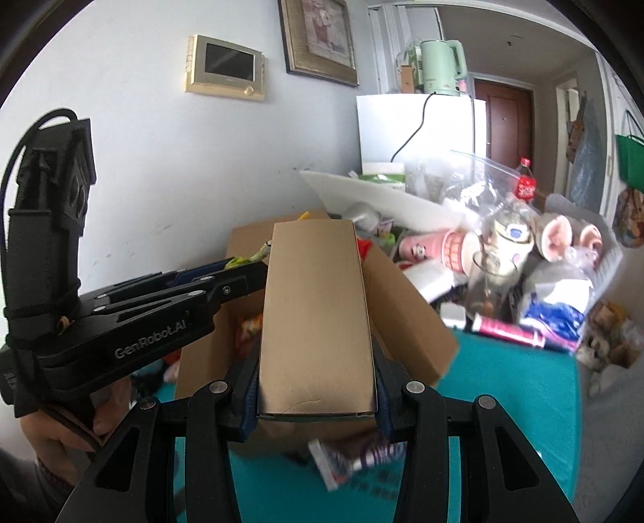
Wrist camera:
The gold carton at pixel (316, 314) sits 10 centimetres from the camera.
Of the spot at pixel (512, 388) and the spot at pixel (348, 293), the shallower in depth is the spot at pixel (348, 293).
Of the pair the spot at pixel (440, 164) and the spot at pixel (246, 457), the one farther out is the spot at pixel (440, 164).
